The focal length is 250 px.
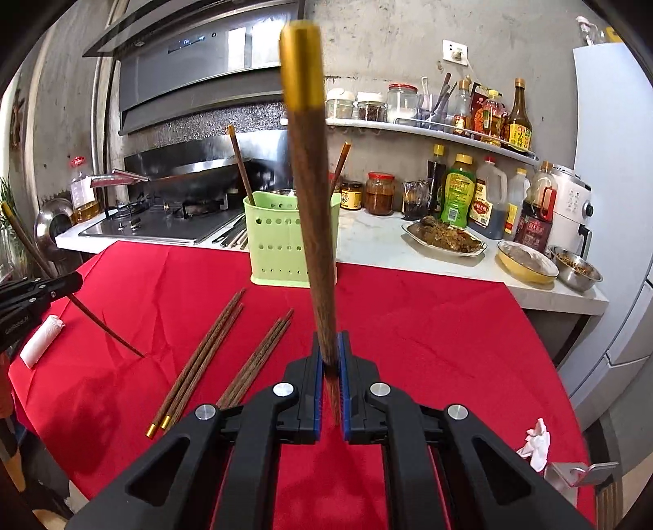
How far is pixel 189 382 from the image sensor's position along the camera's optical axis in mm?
225

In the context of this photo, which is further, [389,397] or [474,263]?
[474,263]

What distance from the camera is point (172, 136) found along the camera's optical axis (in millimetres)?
784

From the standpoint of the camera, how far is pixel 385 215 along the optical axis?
770mm

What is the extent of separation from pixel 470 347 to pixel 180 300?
1.418ft

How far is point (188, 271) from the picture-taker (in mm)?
421

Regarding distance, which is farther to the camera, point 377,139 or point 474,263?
point 377,139

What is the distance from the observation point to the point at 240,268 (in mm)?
437

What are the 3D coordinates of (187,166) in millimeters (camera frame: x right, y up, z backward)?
(-532, 420, -765)

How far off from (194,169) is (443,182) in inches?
34.72

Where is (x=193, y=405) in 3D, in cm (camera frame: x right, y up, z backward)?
(-13.8, -12.9, -20.3)

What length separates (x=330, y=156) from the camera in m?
0.774

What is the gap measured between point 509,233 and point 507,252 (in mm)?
257

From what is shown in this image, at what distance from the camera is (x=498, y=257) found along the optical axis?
22.00 inches

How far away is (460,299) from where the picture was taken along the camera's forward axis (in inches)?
15.06

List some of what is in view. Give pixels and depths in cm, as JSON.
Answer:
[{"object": "like chopstick", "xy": [312, 195], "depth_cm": 4.4}]

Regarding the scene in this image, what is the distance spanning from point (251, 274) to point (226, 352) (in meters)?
0.178
